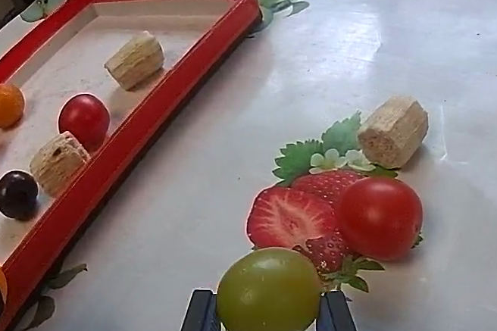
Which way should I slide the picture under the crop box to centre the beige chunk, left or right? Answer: Left.
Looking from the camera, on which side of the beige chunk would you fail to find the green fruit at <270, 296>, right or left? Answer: Right.
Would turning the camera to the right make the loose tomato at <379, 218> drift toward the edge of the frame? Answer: No.
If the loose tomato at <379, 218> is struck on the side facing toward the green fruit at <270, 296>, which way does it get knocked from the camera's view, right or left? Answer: Right.
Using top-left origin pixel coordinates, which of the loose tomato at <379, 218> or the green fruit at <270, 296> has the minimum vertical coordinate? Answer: The loose tomato.
